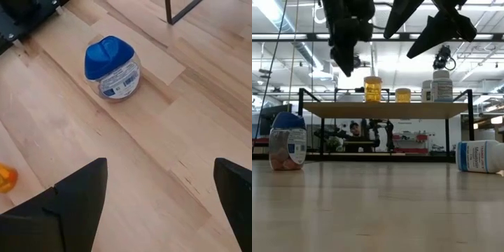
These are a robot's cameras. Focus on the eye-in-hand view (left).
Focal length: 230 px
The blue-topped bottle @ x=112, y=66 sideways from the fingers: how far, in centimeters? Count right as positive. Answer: -4.6
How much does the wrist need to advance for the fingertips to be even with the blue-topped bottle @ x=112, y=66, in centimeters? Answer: 19.2
